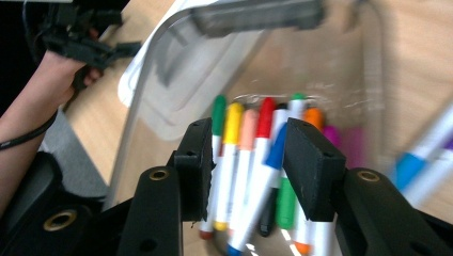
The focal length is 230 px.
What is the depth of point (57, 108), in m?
0.40
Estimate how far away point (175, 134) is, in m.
0.30
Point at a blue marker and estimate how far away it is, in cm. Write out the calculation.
Position in the image: (268, 173)
Opposite edges: (252, 187), (268, 194)
Size in pixels = √((268 - 252)² + (194 - 187)²) = 17 px
Actual size ≈ 1.7 cm
Depth = focal length · actual size / size in pixels = 230 · 1.7 / 17 = 23.0 cm
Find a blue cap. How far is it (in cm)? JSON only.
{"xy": [274, 160], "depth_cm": 23.0}
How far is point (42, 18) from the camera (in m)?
0.32
